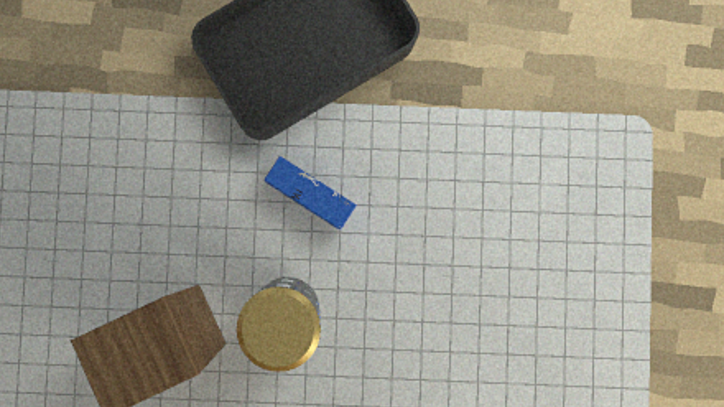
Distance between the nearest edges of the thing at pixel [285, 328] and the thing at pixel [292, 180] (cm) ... 5.2
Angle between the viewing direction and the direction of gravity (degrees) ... 6
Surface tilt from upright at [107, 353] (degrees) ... 90
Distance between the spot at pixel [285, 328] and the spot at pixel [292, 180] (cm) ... 15.0
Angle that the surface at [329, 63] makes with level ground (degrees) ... 0
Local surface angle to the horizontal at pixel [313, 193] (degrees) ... 0
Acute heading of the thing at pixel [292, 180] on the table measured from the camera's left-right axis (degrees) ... 33
